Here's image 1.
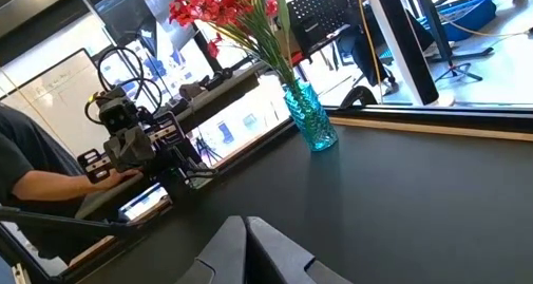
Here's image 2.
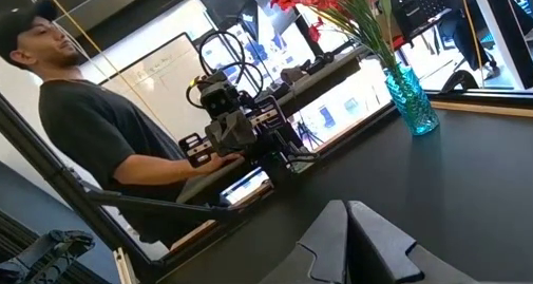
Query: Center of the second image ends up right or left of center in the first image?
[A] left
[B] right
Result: A
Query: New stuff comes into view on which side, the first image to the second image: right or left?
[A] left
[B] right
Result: A
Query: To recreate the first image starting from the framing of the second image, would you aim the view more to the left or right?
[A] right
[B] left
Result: A
